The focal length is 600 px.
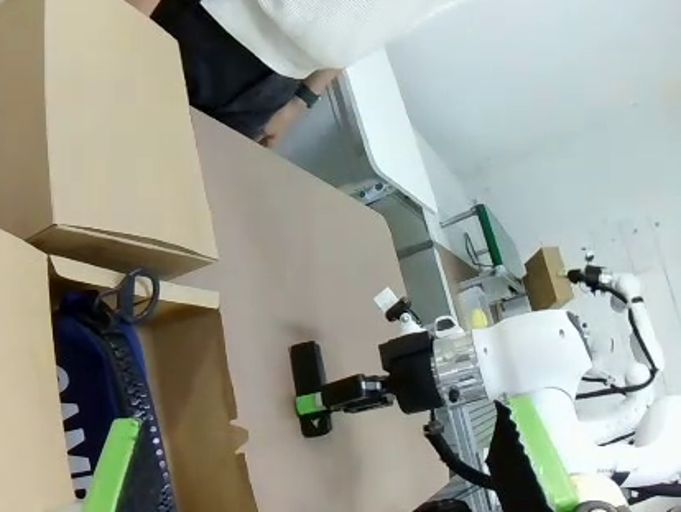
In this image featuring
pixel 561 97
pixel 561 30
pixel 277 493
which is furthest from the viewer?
pixel 561 97

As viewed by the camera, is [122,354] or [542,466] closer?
[542,466]

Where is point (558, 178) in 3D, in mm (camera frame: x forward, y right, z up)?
(3359, 1292, 458)

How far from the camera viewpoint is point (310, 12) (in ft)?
2.517

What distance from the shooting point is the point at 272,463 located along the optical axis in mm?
635

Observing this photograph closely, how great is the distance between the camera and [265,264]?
76.8 centimetres

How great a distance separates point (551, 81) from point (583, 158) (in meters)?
0.672

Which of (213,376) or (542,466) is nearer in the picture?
(542,466)

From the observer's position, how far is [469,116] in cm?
302.4

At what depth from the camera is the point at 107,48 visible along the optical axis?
17.71 inches

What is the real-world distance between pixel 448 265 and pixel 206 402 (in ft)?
5.823

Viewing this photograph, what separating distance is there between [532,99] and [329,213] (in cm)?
233.3

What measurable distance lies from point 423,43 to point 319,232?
178.6cm

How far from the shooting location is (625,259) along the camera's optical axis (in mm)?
3111

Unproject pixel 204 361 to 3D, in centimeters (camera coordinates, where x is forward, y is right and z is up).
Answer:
(49.6, -11.6, -9.0)

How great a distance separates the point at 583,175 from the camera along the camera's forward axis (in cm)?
329.8

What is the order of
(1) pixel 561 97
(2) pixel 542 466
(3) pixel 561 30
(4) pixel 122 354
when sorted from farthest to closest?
(1) pixel 561 97, (3) pixel 561 30, (4) pixel 122 354, (2) pixel 542 466

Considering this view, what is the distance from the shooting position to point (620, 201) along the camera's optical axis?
3.182 m

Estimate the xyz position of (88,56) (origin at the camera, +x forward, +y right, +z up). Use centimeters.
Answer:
(42.5, -19.7, 15.9)

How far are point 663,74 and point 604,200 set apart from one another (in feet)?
2.648

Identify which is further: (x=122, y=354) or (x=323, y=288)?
(x=323, y=288)

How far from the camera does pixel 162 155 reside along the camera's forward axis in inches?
18.81

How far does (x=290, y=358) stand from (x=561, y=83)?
2658mm
